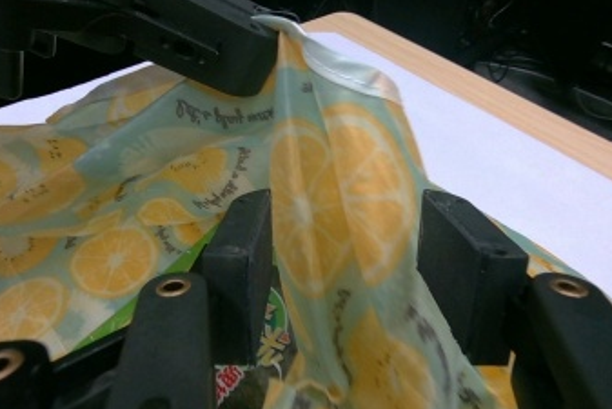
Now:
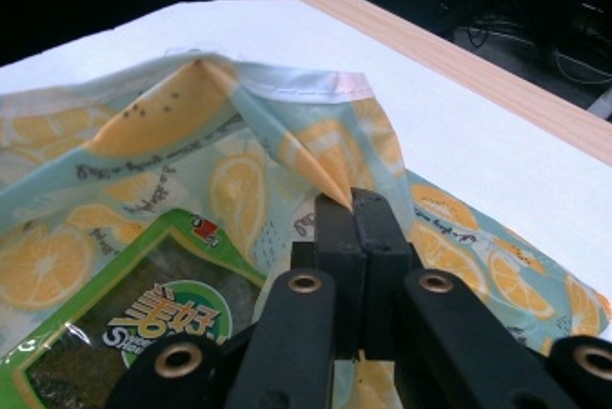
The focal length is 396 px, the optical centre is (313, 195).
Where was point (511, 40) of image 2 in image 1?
[531, 76]
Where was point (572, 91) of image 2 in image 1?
[594, 126]
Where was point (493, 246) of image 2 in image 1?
hidden
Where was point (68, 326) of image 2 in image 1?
hidden
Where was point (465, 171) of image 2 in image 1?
[496, 192]
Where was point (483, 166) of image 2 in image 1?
[513, 188]
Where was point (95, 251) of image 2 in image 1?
[160, 250]
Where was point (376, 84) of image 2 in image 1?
[411, 110]
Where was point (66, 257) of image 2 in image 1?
[137, 251]
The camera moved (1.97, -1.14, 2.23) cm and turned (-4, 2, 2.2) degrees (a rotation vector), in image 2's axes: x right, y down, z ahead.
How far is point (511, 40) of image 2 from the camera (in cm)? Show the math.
In image 1: (531, 76)
Lens distortion: small
Corrected for the turn = (531, 76) rotated by (4, -2, -2.2) degrees = (513, 40)
Parallax in x = 513 − 511 = 2 px, too small to triangulate
Depth ≈ 165.7 cm
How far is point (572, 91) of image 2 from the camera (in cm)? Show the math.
In image 1: (594, 126)
Lens distortion: small
Corrected for the turn = (594, 126) rotated by (4, -2, -2.2) degrees = (575, 89)
Parallax in x = 575 − 572 = 3 px, too small to triangulate
Depth ≈ 147.2 cm
